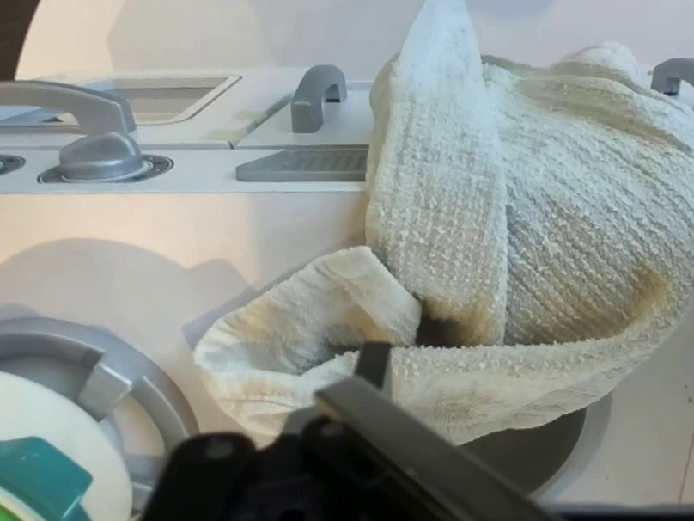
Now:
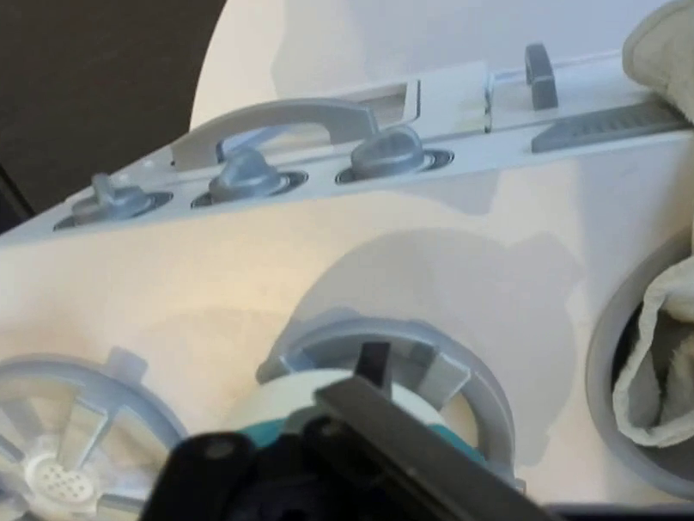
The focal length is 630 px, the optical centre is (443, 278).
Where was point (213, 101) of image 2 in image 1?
[38, 60]
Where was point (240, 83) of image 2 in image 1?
[71, 45]
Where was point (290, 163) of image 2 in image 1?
[15, 147]
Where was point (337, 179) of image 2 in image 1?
[42, 175]
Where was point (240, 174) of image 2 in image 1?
out of view
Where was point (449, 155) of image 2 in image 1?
[168, 166]
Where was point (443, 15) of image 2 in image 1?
[290, 12]
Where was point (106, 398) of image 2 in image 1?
out of view
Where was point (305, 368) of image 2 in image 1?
out of view
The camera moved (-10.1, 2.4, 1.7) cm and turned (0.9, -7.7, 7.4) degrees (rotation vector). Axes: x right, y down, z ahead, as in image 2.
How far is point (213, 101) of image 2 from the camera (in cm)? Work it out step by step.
Same point in image 1: (38, 60)
Lens distortion: small
Without the rotation = (38, 60) rotated by (-0.9, 7.7, -7.4) degrees = (129, 131)
Parallax in x = 129 - 213 = -84 px
Pixels from centre = 129 - 443 = -314 px
Depth = (focal length * move right - pixels from centre * move ahead) / parallax = (630 * (-10.1) - (-314) * 1.7) / (-84) = (-6363 - (-533.8)) / (-84) = -5829.2 / (-84) = 69.4 cm
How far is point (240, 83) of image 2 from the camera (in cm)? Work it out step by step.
Same point in image 1: (71, 45)
Lens distortion: small
Without the rotation = (71, 45) rotated by (-0.9, 7.7, -7.4) degrees = (155, 112)
Parallax in x = 155 - 240 = -85 px
Pixels from centre = 155 - 443 = -288 px
Depth = (focal length * move right - pixels from centre * move ahead) / parallax = (630 * (-10.1) - (-288) * 1.7) / (-85) = (-6363 - (-489.6)) / (-85) = -5873.4 / (-85) = 69.1 cm
